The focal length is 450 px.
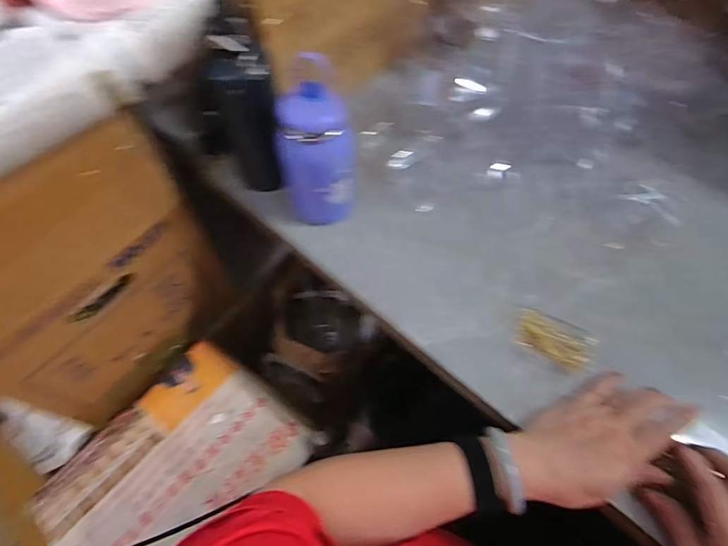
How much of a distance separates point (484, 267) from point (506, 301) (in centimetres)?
4.5

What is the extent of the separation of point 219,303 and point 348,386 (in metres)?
0.447

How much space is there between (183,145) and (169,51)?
19.7 cm

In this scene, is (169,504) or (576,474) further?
(169,504)

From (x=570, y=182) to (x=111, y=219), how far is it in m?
0.556

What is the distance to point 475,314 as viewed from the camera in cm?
48.4

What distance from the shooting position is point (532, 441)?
37.9cm

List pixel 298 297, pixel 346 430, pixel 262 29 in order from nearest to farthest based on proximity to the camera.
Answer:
1. pixel 262 29
2. pixel 298 297
3. pixel 346 430

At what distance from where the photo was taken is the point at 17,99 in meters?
0.340

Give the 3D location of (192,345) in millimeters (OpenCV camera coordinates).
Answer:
(-297, 125, 780)

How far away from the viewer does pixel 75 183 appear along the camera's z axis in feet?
1.506

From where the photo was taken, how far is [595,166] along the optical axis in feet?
1.807

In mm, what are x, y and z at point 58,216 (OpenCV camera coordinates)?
(-319, -58, 469)

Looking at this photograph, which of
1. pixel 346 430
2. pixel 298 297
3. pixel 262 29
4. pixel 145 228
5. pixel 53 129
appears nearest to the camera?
pixel 53 129

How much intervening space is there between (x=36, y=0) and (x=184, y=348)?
0.521m

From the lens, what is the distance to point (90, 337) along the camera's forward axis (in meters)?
0.612

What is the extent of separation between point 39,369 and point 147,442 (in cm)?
19.1

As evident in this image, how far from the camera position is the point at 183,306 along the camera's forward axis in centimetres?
73.1

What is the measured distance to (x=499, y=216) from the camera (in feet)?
1.682

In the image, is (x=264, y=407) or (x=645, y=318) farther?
(x=264, y=407)

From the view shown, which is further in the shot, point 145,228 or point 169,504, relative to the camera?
point 169,504

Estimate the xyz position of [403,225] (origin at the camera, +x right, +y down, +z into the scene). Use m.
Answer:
(0.046, -0.057, 0.534)

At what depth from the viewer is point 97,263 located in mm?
540
